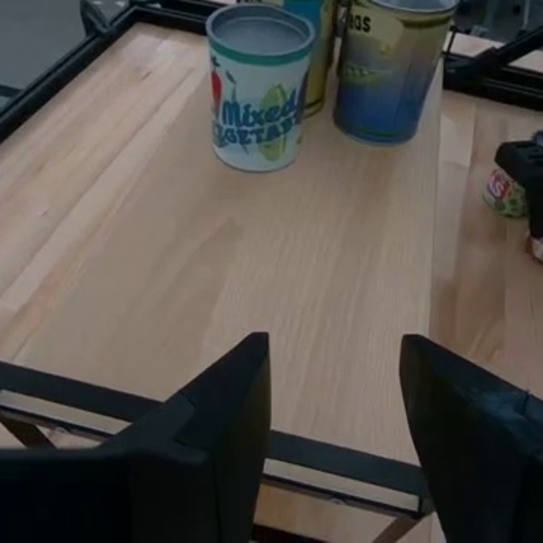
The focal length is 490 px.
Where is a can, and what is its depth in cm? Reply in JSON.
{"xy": [397, 29], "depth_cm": 29.7}
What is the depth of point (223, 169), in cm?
33.4
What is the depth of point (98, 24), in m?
0.69
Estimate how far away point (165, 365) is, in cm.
24.1
